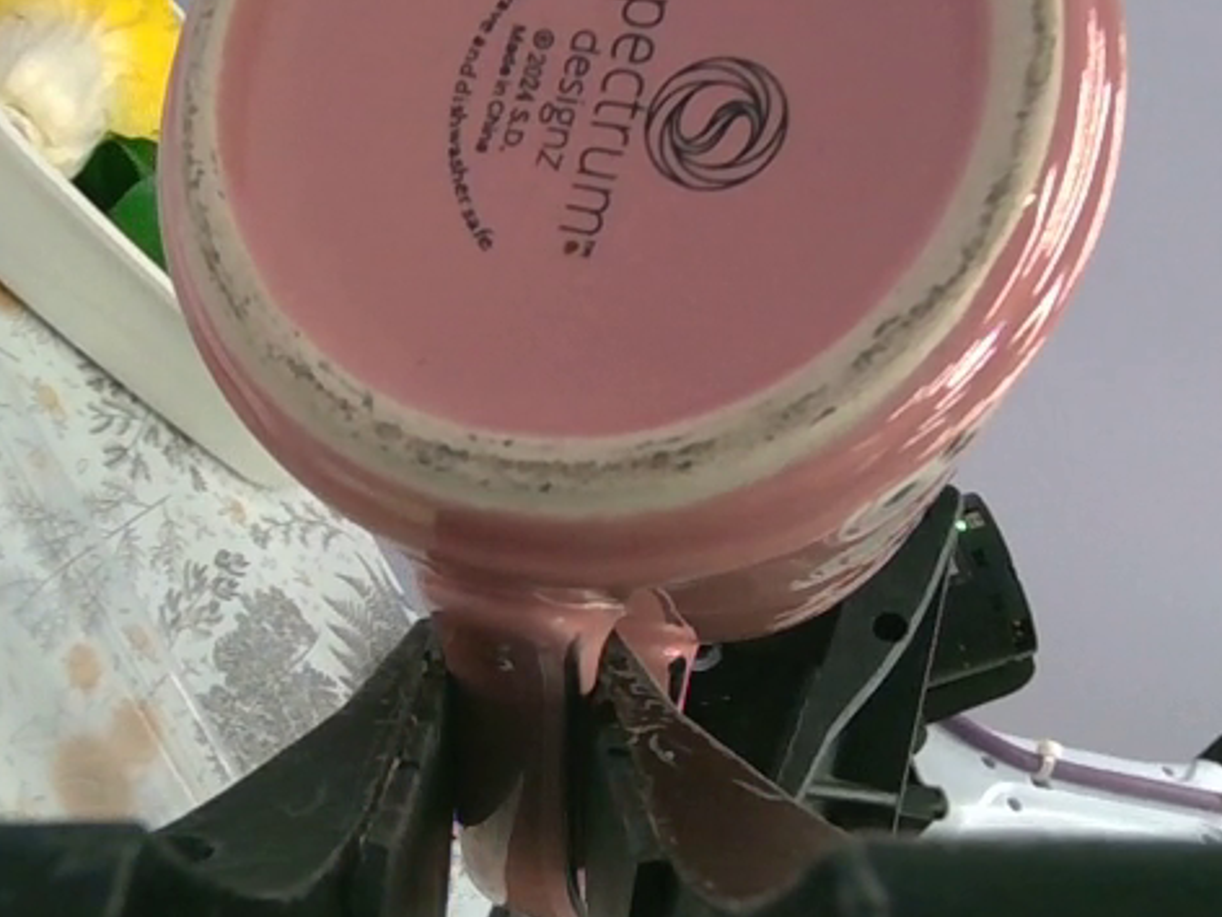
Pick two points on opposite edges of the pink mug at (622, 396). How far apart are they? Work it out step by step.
Real size ≈ 6.4 cm
Edge pixels: (229, 396), (1000, 396)
Apparent size = 1000 − 229 = 771 px
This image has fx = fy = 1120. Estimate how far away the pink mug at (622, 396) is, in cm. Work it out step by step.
Depth = focal length × real size ÷ apparent size = 1120 × 6.4 ÷ 771 = 9.3 cm
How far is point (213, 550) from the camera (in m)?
0.63
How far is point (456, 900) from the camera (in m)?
0.70
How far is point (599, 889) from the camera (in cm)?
10.9
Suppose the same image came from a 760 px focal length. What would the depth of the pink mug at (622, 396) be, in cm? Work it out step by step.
Depth = focal length × real size ÷ apparent size = 760 × 6.4 ÷ 771 = 6.3 cm
